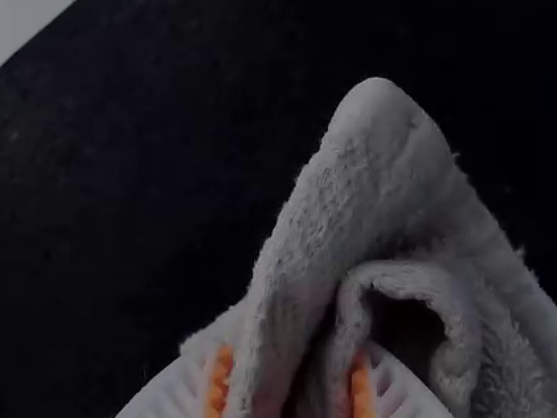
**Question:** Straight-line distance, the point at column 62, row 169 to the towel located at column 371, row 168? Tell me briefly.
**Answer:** roughly 0.195 metres

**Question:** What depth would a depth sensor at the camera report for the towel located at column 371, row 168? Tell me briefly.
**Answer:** The camera is 0.136 metres from the towel located at column 371, row 168.

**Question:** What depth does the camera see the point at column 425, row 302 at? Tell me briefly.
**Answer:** Roughly 0.135 metres from the viewpoint.

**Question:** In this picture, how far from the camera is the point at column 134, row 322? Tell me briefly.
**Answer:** Approximately 0.244 metres.

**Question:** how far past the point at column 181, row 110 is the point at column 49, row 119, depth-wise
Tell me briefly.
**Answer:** Around 0.042 metres, I think.

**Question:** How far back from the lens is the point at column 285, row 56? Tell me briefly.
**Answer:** Approximately 0.264 metres.

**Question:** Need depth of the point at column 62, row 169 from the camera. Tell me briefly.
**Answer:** Looks like 0.298 metres.

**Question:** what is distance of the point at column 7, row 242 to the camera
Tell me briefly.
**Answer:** The point at column 7, row 242 sits about 0.297 metres away.

